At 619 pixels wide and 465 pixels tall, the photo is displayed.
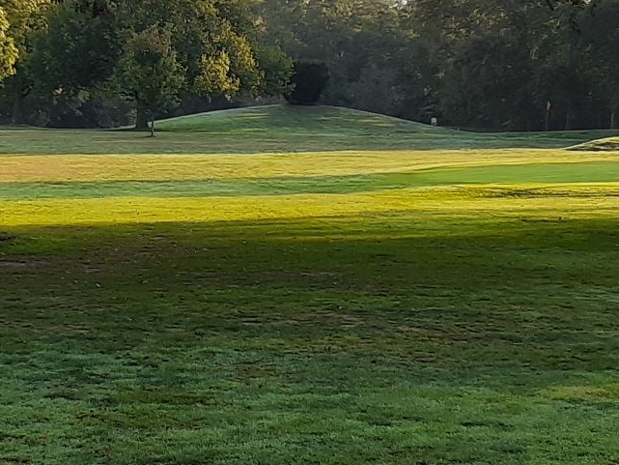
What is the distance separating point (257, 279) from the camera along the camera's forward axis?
12.9 metres

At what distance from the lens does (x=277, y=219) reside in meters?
20.9

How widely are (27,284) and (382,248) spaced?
5631 mm

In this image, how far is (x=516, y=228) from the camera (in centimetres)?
1920

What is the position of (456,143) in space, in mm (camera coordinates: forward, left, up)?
(65536, -8506, 5176)

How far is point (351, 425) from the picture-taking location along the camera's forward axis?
6412 millimetres

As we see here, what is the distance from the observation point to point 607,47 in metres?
73.9

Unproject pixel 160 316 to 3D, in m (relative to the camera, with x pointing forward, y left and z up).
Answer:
(10.26, 1.36, -0.77)

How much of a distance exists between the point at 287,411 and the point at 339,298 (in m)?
4.81

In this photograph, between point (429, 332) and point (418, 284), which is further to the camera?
point (418, 284)

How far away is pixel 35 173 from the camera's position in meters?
34.9

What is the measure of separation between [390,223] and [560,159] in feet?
88.6

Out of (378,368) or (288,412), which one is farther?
(378,368)

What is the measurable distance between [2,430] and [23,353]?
7.54ft

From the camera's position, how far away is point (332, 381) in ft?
25.0

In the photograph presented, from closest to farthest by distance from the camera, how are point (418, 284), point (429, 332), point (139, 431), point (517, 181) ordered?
point (139, 431)
point (429, 332)
point (418, 284)
point (517, 181)

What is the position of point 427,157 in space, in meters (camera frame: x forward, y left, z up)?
(49.77, -5.19, 3.34)

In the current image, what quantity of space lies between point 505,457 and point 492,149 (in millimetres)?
53199

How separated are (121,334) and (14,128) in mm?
72321

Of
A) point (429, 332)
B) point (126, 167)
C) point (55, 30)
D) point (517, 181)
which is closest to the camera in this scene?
point (429, 332)

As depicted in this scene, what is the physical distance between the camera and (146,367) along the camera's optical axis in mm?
7989

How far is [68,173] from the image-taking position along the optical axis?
115 feet

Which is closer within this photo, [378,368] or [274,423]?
[274,423]
